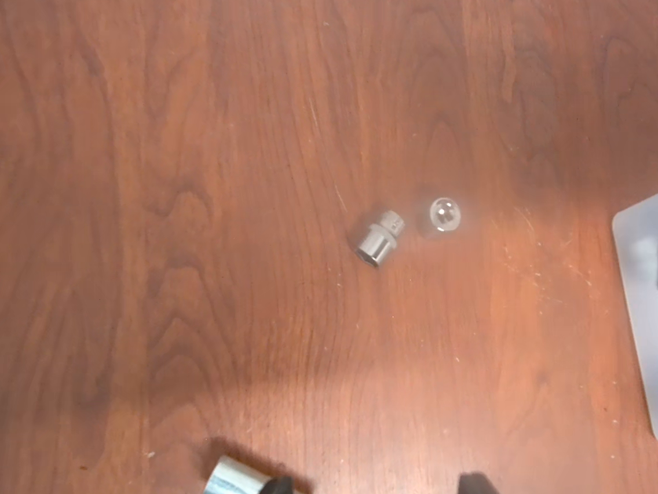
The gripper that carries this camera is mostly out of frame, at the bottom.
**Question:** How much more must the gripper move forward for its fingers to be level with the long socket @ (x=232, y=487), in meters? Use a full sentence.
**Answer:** The gripper's remaining advance to be level with the long socket @ (x=232, y=487) is 0.045 m.

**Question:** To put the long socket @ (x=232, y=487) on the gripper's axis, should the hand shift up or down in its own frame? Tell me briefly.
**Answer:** You'd move down.

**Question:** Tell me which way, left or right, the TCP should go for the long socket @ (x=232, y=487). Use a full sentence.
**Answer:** For alignment with the long socket @ (x=232, y=487), the direction of travel is left.

